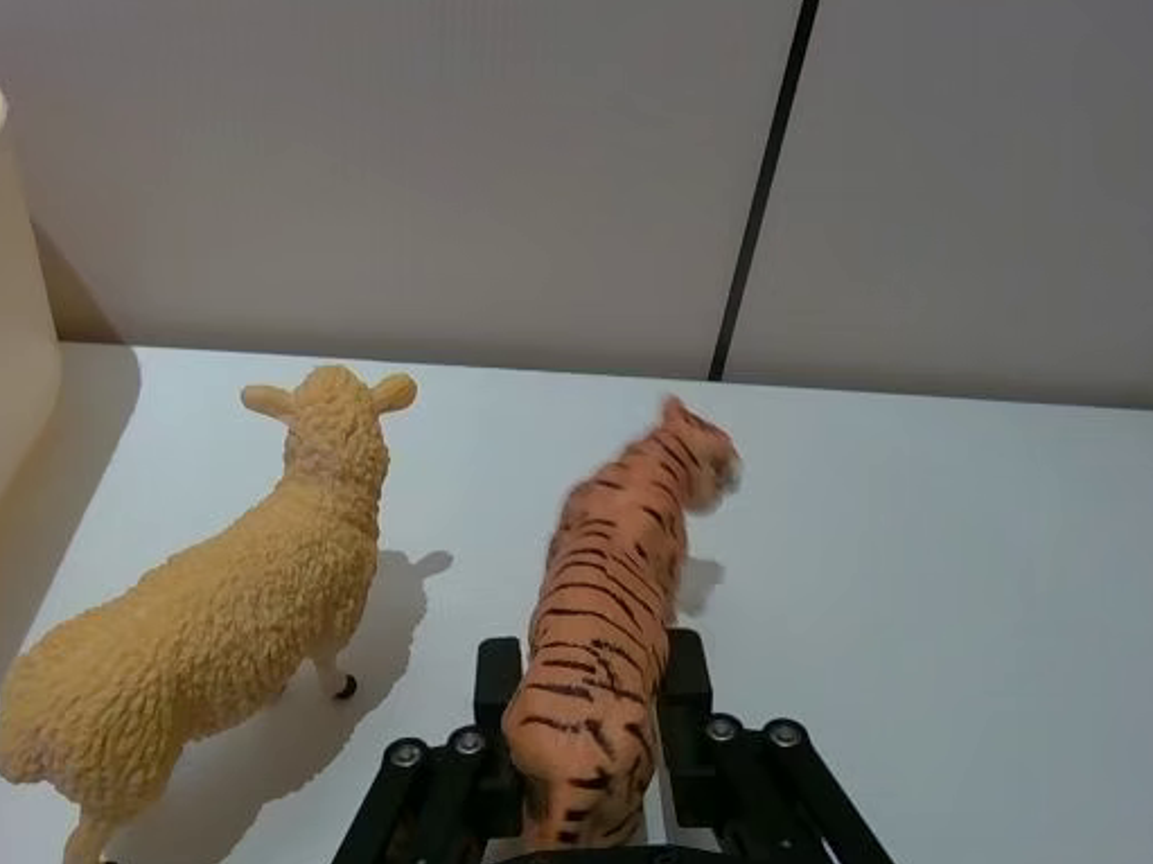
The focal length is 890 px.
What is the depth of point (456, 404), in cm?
26.4
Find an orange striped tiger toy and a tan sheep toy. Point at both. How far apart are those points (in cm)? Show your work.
Orange striped tiger toy: at (603, 610), depth: about 15.8 cm
Tan sheep toy: at (210, 637), depth: about 13.7 cm
Gap in the image plane: about 6.2 cm
Depth gap = 15.8 - 13.7 = 2.1 cm
Total distance = sqrt(gap in the image plane^2 + depth gap^2) = sqrt(6.2^2 + 2.1^2) = 6.5 cm
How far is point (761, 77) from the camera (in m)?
0.238
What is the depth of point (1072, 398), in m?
0.315
